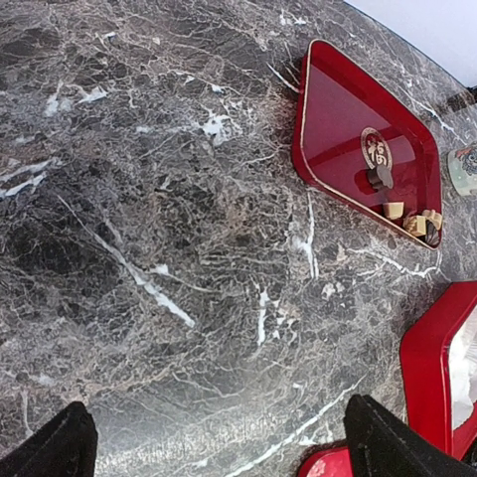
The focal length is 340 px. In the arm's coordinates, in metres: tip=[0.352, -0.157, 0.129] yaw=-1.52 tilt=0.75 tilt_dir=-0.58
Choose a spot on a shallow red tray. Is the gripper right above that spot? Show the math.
Shallow red tray: pixel (342, 109)
Spot straight below the gripper: (128, 359)
Offset right in the picture ≈ 0.204 m
Offset up in the picture ≈ 0.217 m
Picture right, in the arm's axes = (cos(yaw), sin(yaw)) = (cos(-1.52), sin(-1.52)) = (0.051, -0.999)
Picture up, in the arm's axes = (-sin(yaw), cos(yaw)) = (0.999, 0.051)
Move = offset right × picture right + offset up × picture up = 0.204 × (0.051, -0.999) + 0.217 × (0.999, 0.051) = (0.227, -0.193) m
Target = tip + move = (0.352, -0.157) + (0.227, -0.193) = (0.579, -0.350) m
Distance to move = √(0.227² + (-0.193)²) = 0.298 m
Lined up (within 0.02 m)? 0.298 ≥ 0.02, so no
